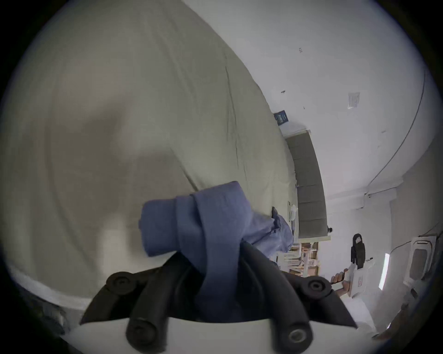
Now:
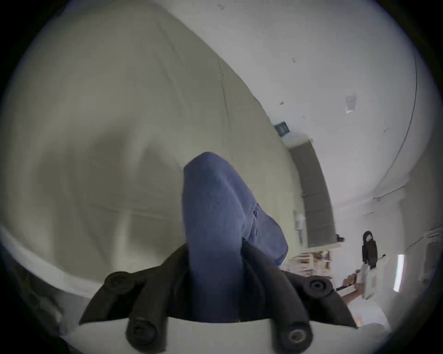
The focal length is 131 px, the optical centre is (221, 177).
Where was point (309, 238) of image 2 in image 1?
[300, 228]
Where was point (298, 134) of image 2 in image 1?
[296, 124]
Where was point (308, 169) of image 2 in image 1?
[303, 161]
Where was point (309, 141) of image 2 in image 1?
[307, 132]
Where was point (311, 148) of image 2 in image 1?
[308, 139]
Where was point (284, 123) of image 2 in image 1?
[283, 112]
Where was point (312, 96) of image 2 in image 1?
[315, 88]
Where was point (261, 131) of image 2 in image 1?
[262, 121]
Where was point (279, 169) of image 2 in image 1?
[277, 160]
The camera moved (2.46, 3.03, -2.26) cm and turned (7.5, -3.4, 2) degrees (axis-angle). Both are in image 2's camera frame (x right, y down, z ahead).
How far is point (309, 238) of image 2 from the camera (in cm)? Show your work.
Match in image 1: (300, 228)
Lens distortion: too large to triangulate
Estimated depth ~ 89.5 cm
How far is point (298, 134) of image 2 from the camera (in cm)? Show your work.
Match in image 1: (296, 124)
Lens distortion: too large to triangulate
Estimated depth ~ 131.7 cm
